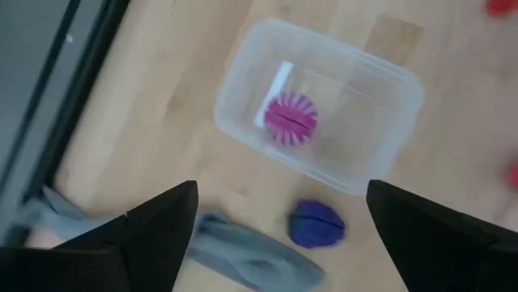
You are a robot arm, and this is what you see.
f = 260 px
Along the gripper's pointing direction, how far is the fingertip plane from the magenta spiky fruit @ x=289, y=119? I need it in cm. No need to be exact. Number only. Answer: 17
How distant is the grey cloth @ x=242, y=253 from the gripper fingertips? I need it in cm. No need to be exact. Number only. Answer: 20
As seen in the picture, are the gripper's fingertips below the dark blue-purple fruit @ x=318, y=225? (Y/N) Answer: N
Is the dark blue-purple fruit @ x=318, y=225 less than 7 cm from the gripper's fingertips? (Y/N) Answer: N
